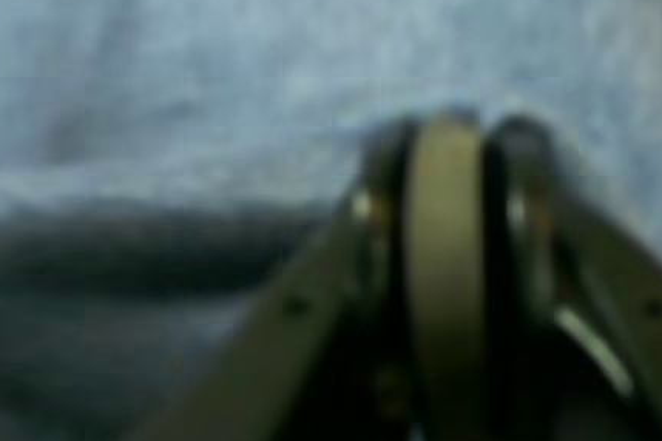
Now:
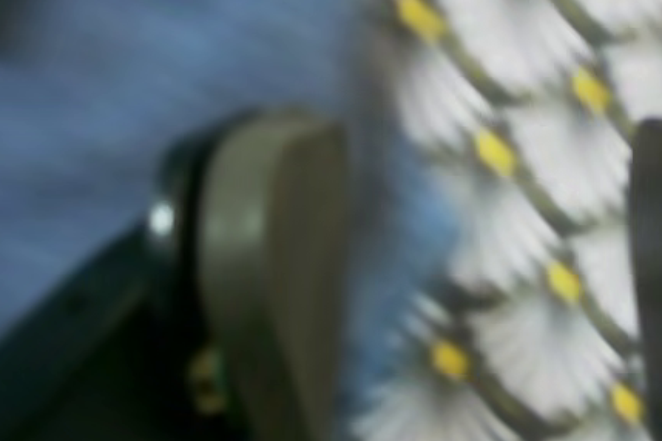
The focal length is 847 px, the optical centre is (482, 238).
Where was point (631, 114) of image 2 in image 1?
out of view
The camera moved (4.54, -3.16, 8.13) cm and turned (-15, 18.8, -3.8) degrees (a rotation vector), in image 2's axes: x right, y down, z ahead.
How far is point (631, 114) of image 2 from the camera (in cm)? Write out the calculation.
Match in image 1: out of view, so can't triangulate
Estimated depth ≈ 16.9 cm
